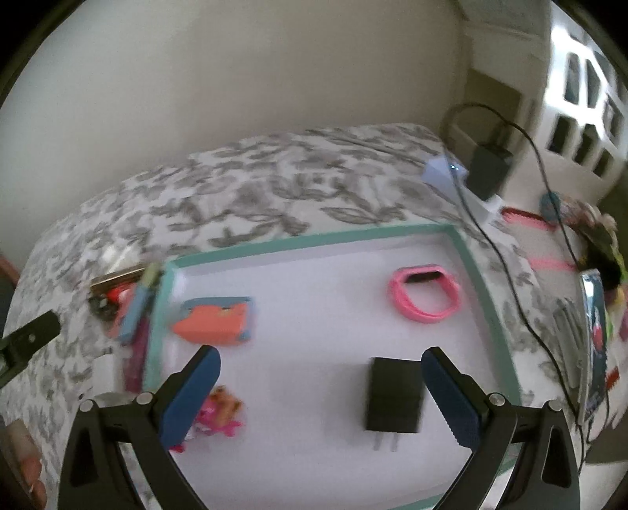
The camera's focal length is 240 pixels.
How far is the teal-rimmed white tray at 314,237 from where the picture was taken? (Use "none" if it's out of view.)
In this image, the depth of the teal-rimmed white tray at 314,237 is roughly 217 mm.
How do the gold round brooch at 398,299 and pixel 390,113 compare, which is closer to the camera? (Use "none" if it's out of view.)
none
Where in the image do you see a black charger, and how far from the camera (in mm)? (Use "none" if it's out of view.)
395,394, 137 mm
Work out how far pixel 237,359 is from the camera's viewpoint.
The camera is separated from pixel 237,359 by 187 mm.
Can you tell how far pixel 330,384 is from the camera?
Looking through the camera, pixel 330,384 is about 172 mm away.
